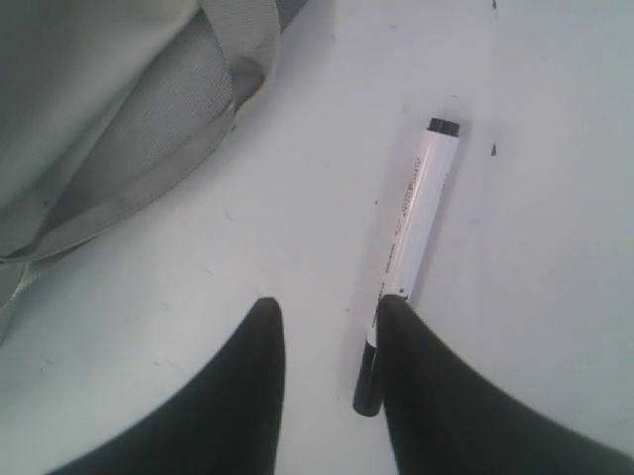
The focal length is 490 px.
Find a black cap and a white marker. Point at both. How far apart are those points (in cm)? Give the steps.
Black cap: at (439, 126), depth ≈ 20.9 cm
White marker: at (434, 158), depth ≈ 21.5 cm
Difference in the image plane ≈ 1.3 cm
Depth difference = 21.5 - 20.9 = 0.6 cm
Distance = √(difference in the image plane² + depth difference²) = √(1.3² + 0.6²) = 1.4 cm
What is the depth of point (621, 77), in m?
0.200
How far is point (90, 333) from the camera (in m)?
0.260
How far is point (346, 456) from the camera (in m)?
0.246
